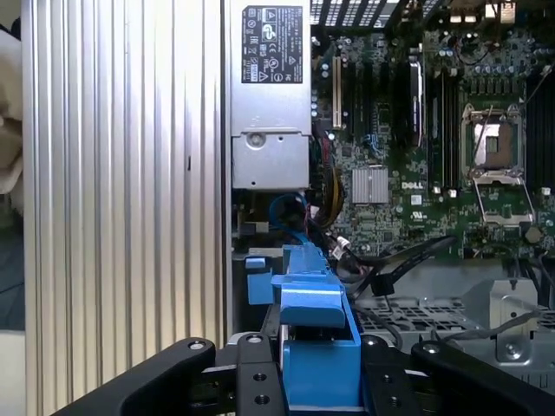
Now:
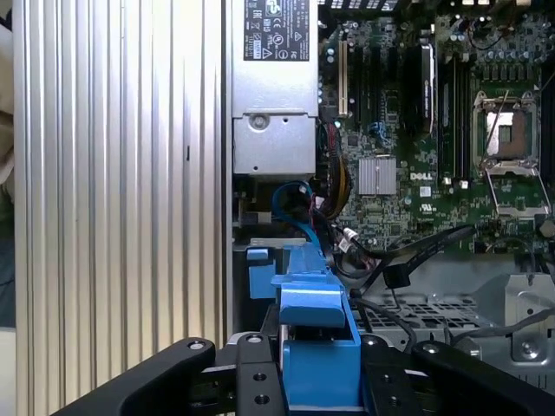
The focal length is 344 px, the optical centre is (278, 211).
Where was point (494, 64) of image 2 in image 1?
[481, 78]
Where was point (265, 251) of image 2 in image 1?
[263, 260]
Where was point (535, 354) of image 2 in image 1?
[518, 355]
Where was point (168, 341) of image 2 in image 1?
[171, 341]
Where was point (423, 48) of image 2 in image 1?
[412, 65]
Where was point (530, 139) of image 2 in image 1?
[516, 149]
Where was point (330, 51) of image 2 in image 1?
[325, 66]
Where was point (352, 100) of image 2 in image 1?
[346, 113]
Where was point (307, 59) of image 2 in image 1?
[300, 81]
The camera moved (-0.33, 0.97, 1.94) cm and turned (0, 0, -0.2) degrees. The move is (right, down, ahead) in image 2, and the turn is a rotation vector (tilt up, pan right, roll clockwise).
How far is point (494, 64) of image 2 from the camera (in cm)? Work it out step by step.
Same point in image 1: (481, 78)
Lens distortion: small
With the camera's turn undone = (481, 78) rotated by (0, 0, 0.2) degrees = (481, 79)
Shift in y = 79 - 64 = 15 px
Pixels from centre = 79 - 211 = -132 px
Depth = (focal length × move down - pixels from centre × move ahead) / shift = (344 × 0.97 - (-132) × 1.94) / 15 = (333.68 - (-256.08)) / 15 = 589.76 / 15 = 39.3 cm
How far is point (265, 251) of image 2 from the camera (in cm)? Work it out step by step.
Same point in image 1: (263, 260)
Lens distortion: small
With the camera's turn undone = (263, 260) rotated by (0, 0, 0.2) degrees = (263, 260)
Shift in y = 260 - 251 = 9 px, too small to triangulate
Estimated depth ≈ 26.8 cm
